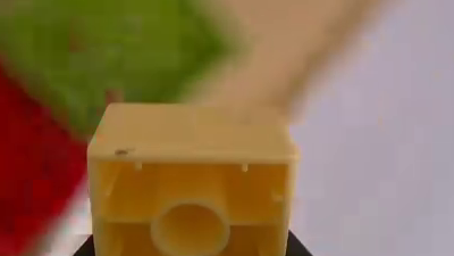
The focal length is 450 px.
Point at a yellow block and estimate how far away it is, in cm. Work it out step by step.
Pixel: (190, 139)
Edge pixels: (93, 232), (286, 232)
Size in the image = 286 - 93 = 193 px
Real size ≈ 3.1 cm
Depth = focal length · real size / size in the image = 450 · 3.1 / 193 = 7.2 cm
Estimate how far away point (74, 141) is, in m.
0.164
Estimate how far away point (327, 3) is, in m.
0.214
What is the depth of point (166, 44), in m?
0.171
